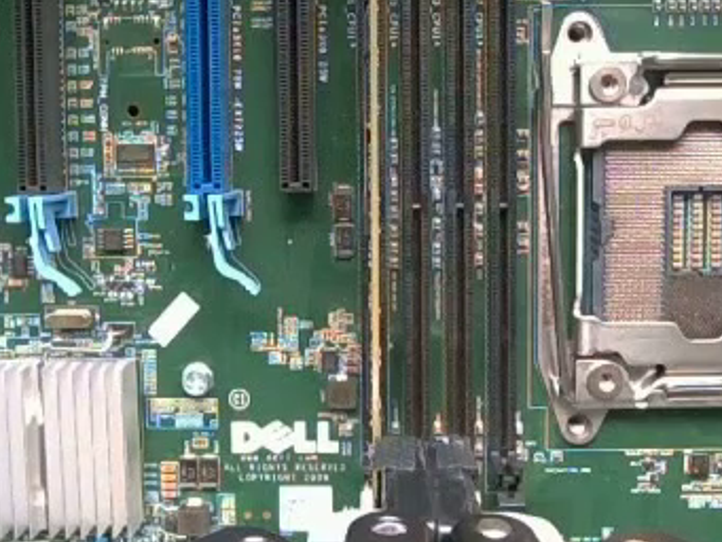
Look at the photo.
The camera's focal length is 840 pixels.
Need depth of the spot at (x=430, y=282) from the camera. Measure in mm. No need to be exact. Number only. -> 200
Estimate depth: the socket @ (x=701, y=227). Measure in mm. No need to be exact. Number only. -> 200
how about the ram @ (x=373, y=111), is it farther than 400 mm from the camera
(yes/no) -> no
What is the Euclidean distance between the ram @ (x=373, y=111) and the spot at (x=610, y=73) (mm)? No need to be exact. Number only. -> 55
